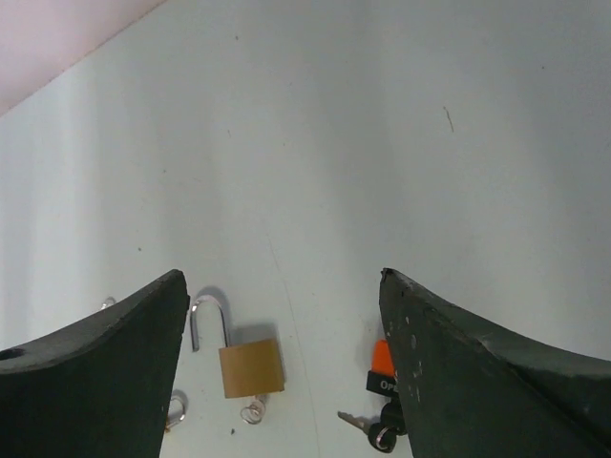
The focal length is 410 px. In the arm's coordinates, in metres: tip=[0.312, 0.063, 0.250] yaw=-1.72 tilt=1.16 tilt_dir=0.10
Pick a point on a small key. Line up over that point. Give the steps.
Small key: at (380, 433)
Where the gripper would land: (423, 300)
Gap right in the image ≈ -0.040 m
Gap up in the image ≈ -0.108 m
Image right, in the arm's axes = (cos(yaw), sin(yaw)) = (cos(-1.72), sin(-1.72)) = (-0.149, -0.989)
Image up, in the arm's axes = (-sin(yaw), cos(yaw)) = (0.989, -0.149)
Move = gap right × image right + gap up × image up = -0.040 × (-0.149, -0.989) + (-0.108) × (0.989, -0.149) = (-0.101, 0.056) m
Goal = tip + move = (0.312, 0.063) + (-0.101, 0.056) = (0.211, 0.119) m
Length of the move = √((-0.101)² + 0.056²) = 0.115 m
Lined up to begin with (within 0.02 m)? 0.115 ≥ 0.02, so no
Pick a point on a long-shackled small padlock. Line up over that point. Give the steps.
Long-shackled small padlock: at (251, 360)
Where the gripper would land: (423, 300)
Gap right in the image ≈ -0.164 m
Gap up in the image ≈ -0.054 m
Image right, in the arm's axes = (cos(yaw), sin(yaw)) = (cos(-1.72), sin(-1.72)) = (-0.149, -0.989)
Image up, in the arm's axes = (-sin(yaw), cos(yaw)) = (0.989, -0.149)
Move = gap right × image right + gap up × image up = -0.164 × (-0.149, -0.989) + (-0.054) × (0.989, -0.149) = (-0.029, 0.170) m
Goal = tip + move = (0.312, 0.063) + (-0.029, 0.170) = (0.283, 0.233) m
Length of the move = √((-0.029)² + 0.170²) = 0.172 m
Lined up to begin with (within 0.02 m)? 0.172 ≥ 0.02, so no
